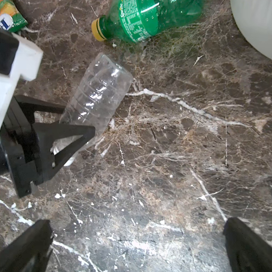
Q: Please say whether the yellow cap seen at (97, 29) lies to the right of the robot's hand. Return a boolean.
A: False
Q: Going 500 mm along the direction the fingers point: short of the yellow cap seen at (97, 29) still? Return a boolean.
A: False
